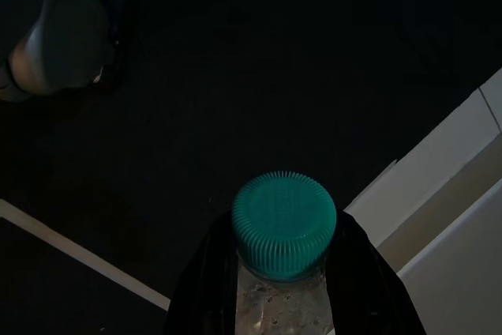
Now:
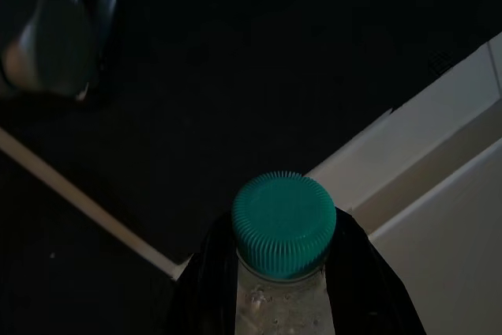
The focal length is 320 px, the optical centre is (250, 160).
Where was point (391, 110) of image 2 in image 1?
[395, 160]
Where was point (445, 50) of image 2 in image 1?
[440, 100]
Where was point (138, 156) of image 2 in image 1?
[168, 235]
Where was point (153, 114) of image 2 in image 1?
[178, 197]
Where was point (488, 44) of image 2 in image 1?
[480, 91]
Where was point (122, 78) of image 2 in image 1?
[147, 171]
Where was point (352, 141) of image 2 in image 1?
[363, 192]
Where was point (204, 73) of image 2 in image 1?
[219, 156]
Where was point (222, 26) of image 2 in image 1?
[231, 114]
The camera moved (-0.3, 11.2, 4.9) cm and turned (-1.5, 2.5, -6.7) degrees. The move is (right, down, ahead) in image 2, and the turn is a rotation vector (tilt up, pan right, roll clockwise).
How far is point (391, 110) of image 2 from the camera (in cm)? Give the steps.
In image 1: (395, 160)
Lens distortion: small
Without the rotation = (395, 160) rotated by (1.5, -2.5, 6.7) degrees = (378, 168)
Disparity in y = 168 - 110 = 58 px
Pixels from centre = 168 - 160 = 8 px
Depth = (focal length · move down - pixels from centre · move ahead) / disparity = (320 · 11.2 - 8 · 4.9) / 58 = (3584 - 39.2) / 58 = 3544.8 / 58 = 61.1 cm
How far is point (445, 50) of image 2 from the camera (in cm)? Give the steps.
In image 1: (440, 100)
Lens distortion: small
Without the rotation = (440, 100) rotated by (1.5, -2.5, 6.7) degrees = (428, 114)
Disparity in y = 114 - 50 = 64 px
Pixels from centre = 114 - 160 = -46 px
Depth = (focal length · move down - pixels from centre · move ahead) / disparity = (320 · 11.2 - (-46) · 4.9) / 64 = (3584 - (-225.4)) / 64 = 3809.4 / 64 = 59.5 cm
